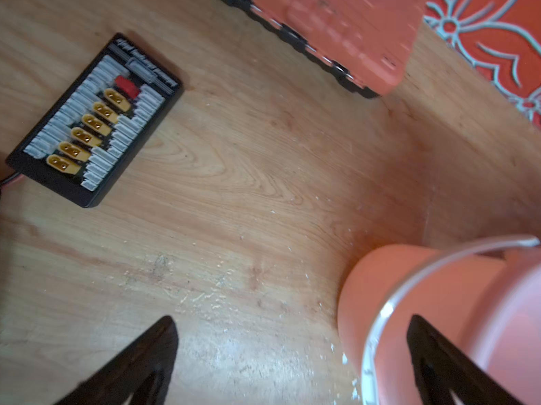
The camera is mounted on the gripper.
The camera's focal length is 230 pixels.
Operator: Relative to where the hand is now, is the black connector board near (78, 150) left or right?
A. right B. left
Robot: B
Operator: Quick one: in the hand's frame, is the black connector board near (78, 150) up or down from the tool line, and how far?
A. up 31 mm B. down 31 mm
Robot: A
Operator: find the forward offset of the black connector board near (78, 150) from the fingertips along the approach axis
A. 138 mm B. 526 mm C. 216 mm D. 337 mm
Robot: A
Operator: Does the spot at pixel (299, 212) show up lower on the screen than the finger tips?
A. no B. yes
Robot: A
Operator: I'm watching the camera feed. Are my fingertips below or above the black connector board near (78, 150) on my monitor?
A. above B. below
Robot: B
